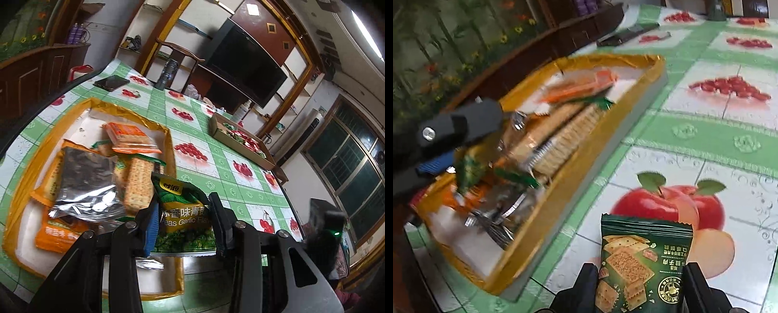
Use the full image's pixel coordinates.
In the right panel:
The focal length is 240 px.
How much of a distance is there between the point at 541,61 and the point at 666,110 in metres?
1.22

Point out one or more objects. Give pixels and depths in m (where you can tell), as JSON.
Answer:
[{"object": "gold tray", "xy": [594, 134], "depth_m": 0.182}, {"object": "dark green cracker packet", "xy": [641, 302], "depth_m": 0.088}, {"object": "fruit-print tablecloth", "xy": [749, 158], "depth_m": 0.155}, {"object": "pea packet", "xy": [471, 169]}]

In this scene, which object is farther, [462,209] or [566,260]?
[462,209]

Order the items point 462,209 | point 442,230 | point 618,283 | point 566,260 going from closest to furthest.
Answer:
point 618,283 < point 566,260 < point 462,209 < point 442,230

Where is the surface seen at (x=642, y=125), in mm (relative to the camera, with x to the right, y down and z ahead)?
(54, -31, 230)

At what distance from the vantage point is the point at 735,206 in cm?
13.2

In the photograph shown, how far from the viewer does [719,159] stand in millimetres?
165

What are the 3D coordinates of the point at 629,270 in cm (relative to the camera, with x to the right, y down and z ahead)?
(1.9, 5.2, 9.9)

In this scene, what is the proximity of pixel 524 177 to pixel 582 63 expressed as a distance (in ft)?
0.75

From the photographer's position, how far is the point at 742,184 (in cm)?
14.0

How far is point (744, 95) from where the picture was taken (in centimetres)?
21.3

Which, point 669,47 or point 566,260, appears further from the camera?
point 669,47

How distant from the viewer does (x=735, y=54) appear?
0.966 feet

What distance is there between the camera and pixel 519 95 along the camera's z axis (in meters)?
0.33

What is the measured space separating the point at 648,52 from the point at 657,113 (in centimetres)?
21.0

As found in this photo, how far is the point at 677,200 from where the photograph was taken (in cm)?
15.3

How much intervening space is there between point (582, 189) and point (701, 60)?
0.27m

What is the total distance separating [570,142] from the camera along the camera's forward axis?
0.19 m
